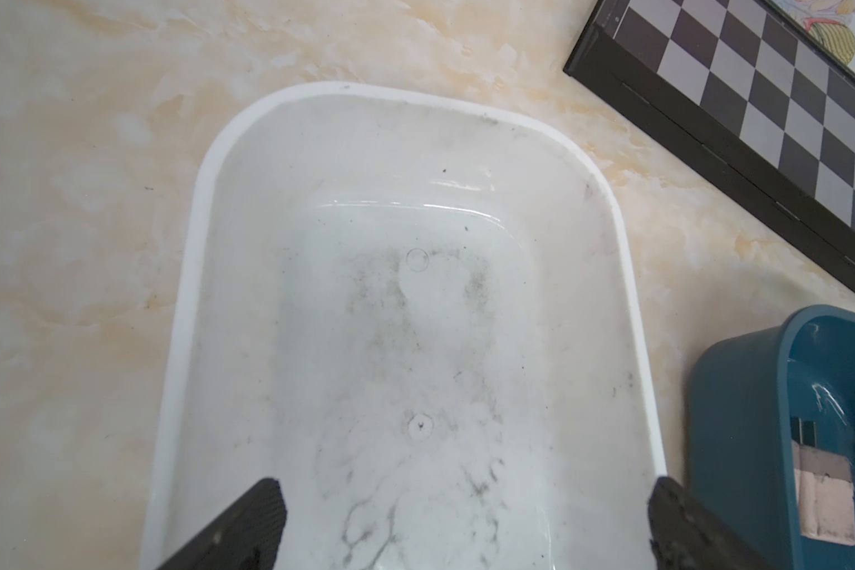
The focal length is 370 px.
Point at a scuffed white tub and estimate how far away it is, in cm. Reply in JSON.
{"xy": [408, 358], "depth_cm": 18.7}
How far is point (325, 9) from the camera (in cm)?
22.3
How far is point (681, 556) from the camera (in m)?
0.084
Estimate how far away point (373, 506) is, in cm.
16.7
